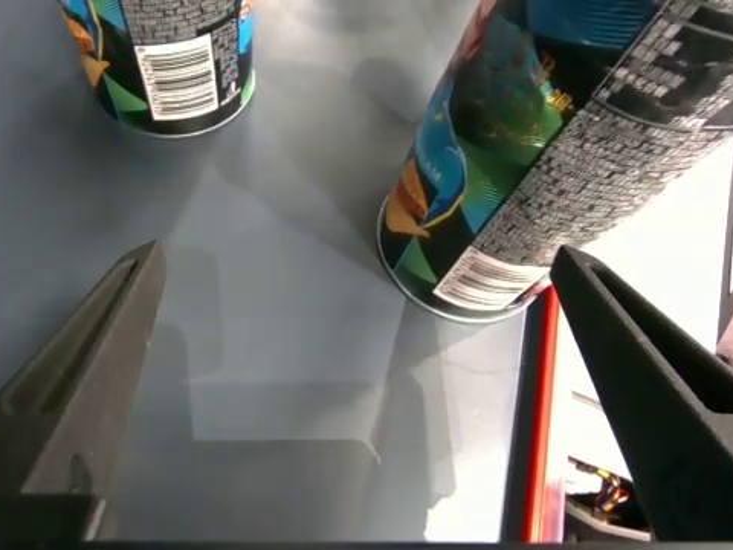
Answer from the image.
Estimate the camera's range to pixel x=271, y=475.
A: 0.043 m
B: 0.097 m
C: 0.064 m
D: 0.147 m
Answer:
D
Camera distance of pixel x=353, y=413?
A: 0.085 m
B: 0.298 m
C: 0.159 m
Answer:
C
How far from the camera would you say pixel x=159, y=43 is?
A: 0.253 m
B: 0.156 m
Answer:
B
